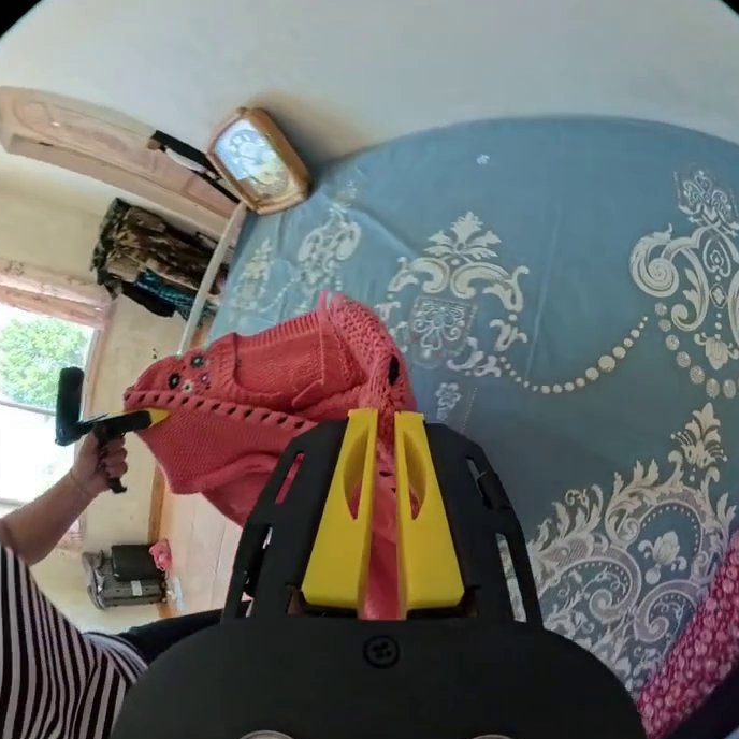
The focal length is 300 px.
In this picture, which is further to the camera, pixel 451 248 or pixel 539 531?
pixel 451 248

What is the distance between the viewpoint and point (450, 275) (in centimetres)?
43.9

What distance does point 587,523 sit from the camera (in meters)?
0.233

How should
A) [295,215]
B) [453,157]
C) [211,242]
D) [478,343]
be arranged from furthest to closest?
[211,242]
[295,215]
[453,157]
[478,343]

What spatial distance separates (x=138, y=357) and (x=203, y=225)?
4.980 ft

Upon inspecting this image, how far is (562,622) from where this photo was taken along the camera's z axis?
204mm

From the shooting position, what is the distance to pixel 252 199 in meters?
0.981

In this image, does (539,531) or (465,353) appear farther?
(465,353)

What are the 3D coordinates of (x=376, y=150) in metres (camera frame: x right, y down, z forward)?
(0.012, -0.565, 0.674)

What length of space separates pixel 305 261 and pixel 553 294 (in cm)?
58.0

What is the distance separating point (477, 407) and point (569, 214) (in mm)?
303

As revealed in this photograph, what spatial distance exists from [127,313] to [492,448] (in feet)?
10.414

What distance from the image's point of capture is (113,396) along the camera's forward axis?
7.670 ft

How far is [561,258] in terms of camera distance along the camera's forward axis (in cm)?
33.2

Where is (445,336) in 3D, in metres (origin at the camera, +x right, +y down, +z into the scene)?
(0.106, -0.048, 0.418)

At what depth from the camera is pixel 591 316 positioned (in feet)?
0.962

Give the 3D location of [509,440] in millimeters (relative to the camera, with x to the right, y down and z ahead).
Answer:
(164, 80, 320)

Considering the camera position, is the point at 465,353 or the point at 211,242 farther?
the point at 211,242

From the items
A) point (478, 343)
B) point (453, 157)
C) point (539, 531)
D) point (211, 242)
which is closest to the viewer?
point (539, 531)

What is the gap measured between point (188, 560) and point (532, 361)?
9.979 feet

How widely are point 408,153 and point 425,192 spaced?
0.556 ft

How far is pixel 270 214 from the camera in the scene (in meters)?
0.984

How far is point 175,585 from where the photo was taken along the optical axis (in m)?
2.267
